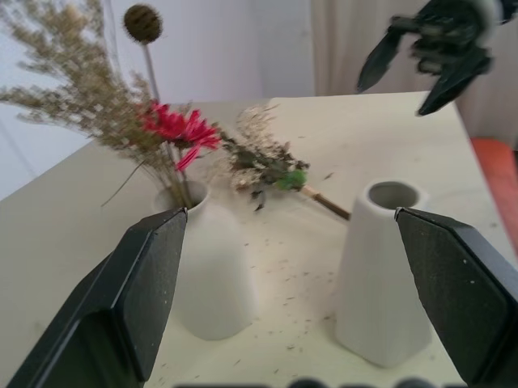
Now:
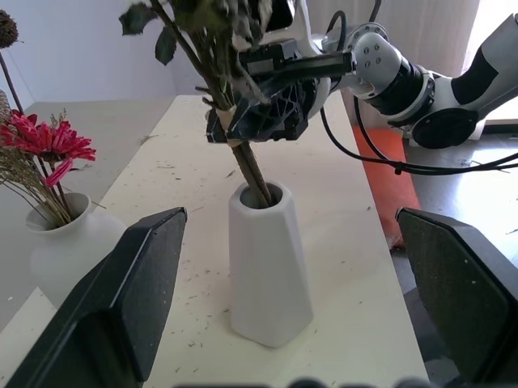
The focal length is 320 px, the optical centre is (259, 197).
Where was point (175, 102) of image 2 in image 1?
[271, 103]
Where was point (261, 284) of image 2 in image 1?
[381, 295]
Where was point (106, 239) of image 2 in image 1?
[220, 228]
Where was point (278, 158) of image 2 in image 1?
[381, 164]
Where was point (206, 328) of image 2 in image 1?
[306, 333]
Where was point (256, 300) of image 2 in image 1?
[371, 311]
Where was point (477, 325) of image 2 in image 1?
on the gripper
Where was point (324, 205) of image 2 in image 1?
hidden
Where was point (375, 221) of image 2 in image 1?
[502, 240]
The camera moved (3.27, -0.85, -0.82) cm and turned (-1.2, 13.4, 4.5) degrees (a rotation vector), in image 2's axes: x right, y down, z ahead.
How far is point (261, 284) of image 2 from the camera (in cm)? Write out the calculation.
Same point in image 1: (381, 295)
Lens distortion: small
Without the rotation = (381, 295) rotated by (1.2, -13.4, -4.5) degrees = (307, 276)
Parallax in x = 307 - 261 = 46 px
Pixels from centre = 307 - 259 = 48 px
Depth = (focal length · move right - pixels from centre · move ahead) / parallax = (320 · 3.27 - 48 · (-0.82)) / 46 = (1046.4 - (-39.36)) / 46 = 1085.76 / 46 = 23.6 cm
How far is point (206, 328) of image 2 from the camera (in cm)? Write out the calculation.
Same point in image 1: (306, 333)
Lens distortion: small
Without the rotation = (306, 333) rotated by (1.2, -13.4, -4.5) degrees = (241, 323)
Parallax in x = 241 - 206 = 35 px
Pixels from centre = 241 - 259 = -18 px
Depth = (focal length · move right - pixels from centre · move ahead) / parallax = (320 · 3.27 - (-18) · (-0.82)) / 35 = (1046.4 - 14.76) / 35 = 1031.64 / 35 = 29.5 cm
